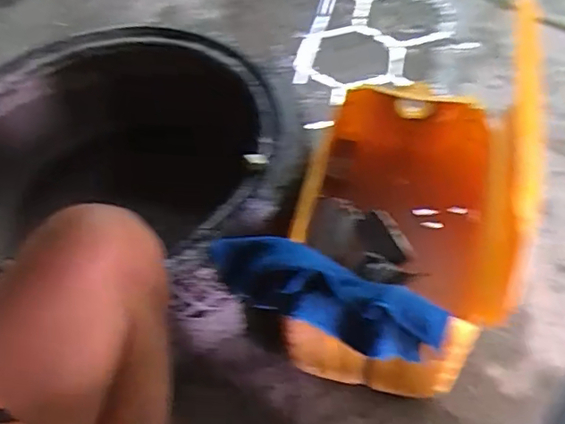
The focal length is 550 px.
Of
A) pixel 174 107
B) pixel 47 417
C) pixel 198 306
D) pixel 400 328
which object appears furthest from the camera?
pixel 174 107

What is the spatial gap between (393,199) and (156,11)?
3.784ft

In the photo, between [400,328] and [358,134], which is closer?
[400,328]

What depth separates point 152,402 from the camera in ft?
1.570

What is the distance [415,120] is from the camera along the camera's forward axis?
84.9cm

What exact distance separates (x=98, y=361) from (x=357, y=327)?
27.7 centimetres

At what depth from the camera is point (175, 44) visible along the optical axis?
3.344 feet

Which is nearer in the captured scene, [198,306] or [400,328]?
[400,328]

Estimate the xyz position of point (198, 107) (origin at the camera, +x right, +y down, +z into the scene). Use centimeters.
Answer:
(-15.7, -19.4, 101.6)

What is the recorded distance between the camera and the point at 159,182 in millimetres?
1132

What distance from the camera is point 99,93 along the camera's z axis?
3.521ft

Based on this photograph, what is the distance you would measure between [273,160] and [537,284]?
1.530 feet

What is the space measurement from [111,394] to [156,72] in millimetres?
715

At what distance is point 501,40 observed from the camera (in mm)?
1269

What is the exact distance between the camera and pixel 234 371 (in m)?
0.824

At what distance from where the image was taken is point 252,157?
2.543 feet

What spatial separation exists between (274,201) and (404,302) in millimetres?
230

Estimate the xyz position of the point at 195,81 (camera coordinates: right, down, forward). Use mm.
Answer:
(-160, -239, 1005)

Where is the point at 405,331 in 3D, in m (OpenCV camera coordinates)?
(0.130, 0.126, 0.578)

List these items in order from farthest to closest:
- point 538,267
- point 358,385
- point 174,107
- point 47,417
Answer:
1. point 174,107
2. point 538,267
3. point 358,385
4. point 47,417

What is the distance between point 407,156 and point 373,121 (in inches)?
3.89

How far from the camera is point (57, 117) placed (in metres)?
1.114
